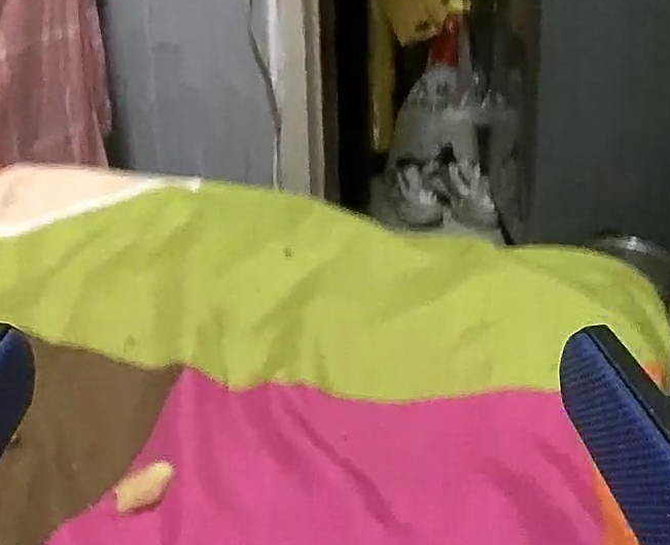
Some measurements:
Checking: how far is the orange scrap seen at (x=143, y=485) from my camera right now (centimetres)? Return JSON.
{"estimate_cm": 20.3}
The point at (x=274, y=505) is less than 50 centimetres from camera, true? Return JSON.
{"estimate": true}
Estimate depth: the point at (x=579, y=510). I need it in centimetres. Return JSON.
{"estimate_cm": 18.2}
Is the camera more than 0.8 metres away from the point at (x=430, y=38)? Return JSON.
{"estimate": true}
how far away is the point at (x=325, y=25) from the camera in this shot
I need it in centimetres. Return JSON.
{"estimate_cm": 77.3}
